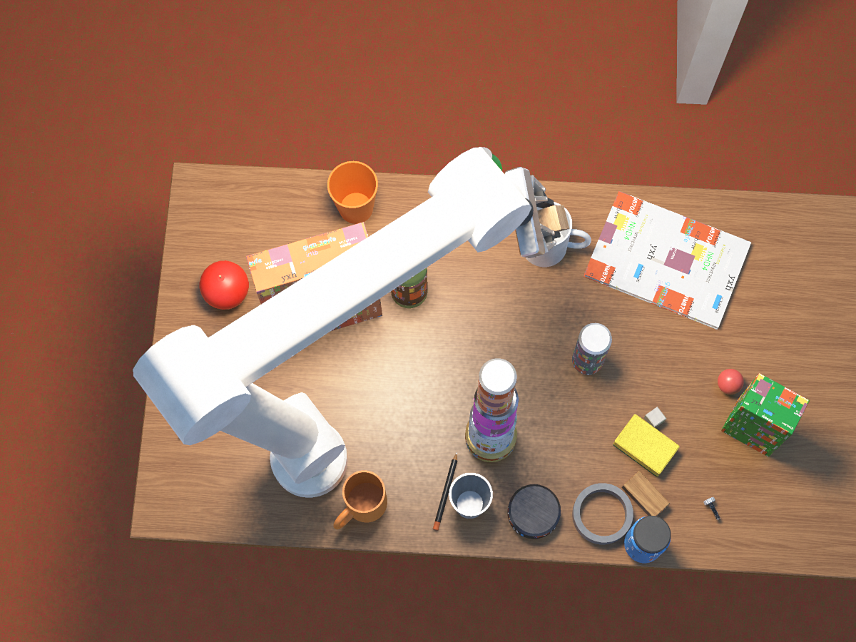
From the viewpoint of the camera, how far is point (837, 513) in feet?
7.873

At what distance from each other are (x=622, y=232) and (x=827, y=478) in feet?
1.751

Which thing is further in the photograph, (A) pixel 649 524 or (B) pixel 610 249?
(B) pixel 610 249

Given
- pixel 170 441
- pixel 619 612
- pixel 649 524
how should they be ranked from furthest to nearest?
pixel 619 612
pixel 170 441
pixel 649 524

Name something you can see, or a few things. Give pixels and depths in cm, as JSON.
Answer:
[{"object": "jar", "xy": [648, 538], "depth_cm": 227.8}, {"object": "can", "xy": [533, 511], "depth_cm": 236.9}]

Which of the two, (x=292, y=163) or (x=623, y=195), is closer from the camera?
(x=623, y=195)

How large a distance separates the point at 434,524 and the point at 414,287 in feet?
1.272

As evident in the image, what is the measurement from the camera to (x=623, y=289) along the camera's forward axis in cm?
250.0

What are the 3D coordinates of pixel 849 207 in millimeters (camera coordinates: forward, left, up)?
(2553, -731, 196)

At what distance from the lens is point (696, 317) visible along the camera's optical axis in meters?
2.485

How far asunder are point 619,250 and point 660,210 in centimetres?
10.2

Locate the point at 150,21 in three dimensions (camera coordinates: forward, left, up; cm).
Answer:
(353.0, 66.6, 71.8)

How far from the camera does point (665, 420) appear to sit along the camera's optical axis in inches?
95.91

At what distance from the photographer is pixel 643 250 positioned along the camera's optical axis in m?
2.521

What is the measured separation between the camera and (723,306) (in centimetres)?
249.0

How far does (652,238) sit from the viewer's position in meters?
2.526

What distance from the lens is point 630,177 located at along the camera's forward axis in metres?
3.402

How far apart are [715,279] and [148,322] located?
54.36 inches
